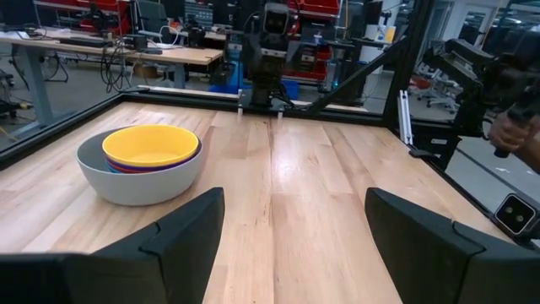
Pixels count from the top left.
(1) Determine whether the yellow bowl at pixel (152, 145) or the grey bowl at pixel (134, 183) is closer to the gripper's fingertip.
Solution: grey bowl
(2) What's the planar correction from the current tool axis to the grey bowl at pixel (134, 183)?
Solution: left by 0.183 m, down by 0.093 m
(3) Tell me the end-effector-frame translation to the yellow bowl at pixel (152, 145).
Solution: left by 0.206 m, down by 0.080 m, forward by 0.324 m
